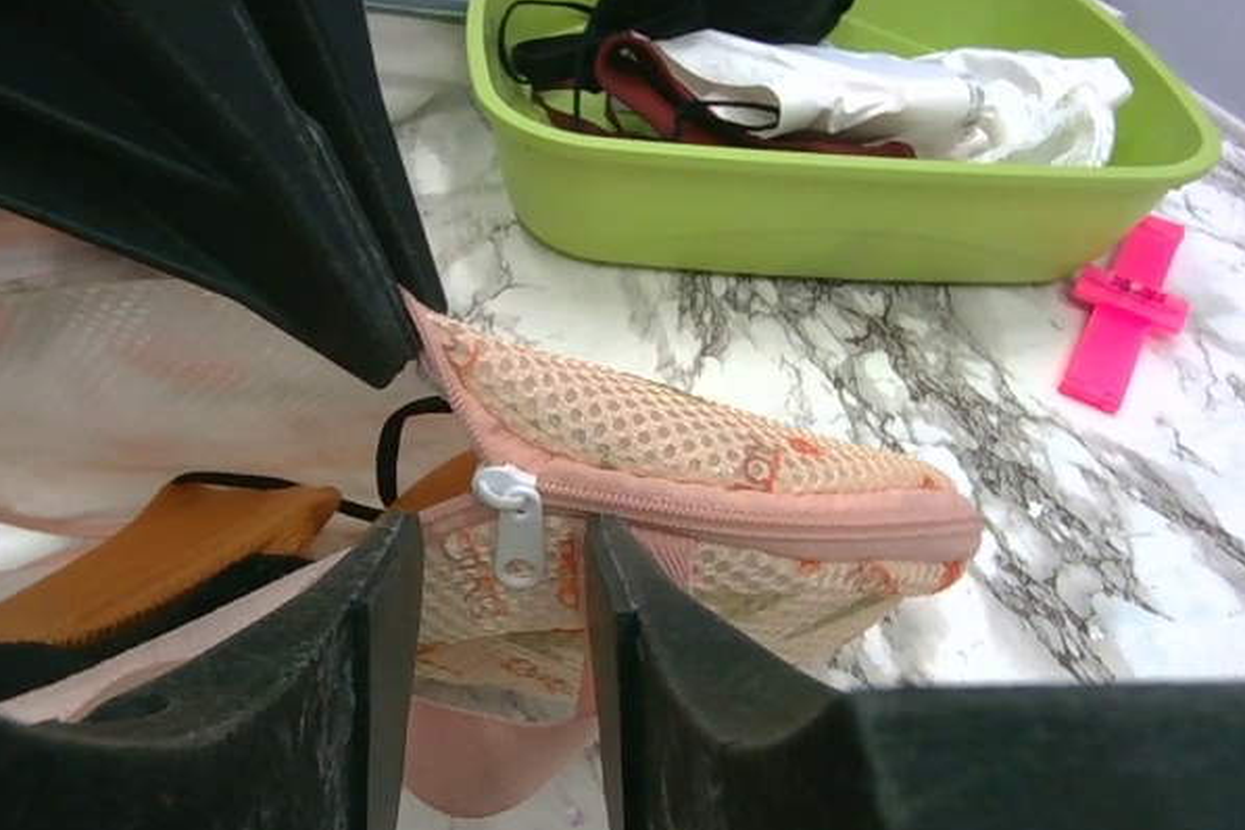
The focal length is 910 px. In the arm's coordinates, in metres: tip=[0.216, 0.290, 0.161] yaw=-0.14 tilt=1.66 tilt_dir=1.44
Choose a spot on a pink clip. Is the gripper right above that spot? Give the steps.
Pink clip: at (1133, 307)
Going straight down, the gripper lands at: (499, 528)
Error right in the image ≈ 0.305 m
Error up in the image ≈ 0.246 m
Image right, in the arm's axes = (cos(yaw), sin(yaw)) = (cos(-0.14), sin(-0.14)) = (0.990, -0.140)
Image up, in the arm's axes = (-sin(yaw), cos(yaw)) = (0.140, 0.990)
Move = error right × image right + error up × image up = 0.305 × (0.990, -0.140) + 0.246 × (0.140, 0.990) = (0.336, 0.201) m
Target = tip + move = (0.216, 0.290) + (0.336, 0.201) = (0.552, 0.491) m
Distance to move = √(0.336² + 0.201²) = 0.392 m
Lined up (within 0.02 m)? 0.392 ≥ 0.02, so no
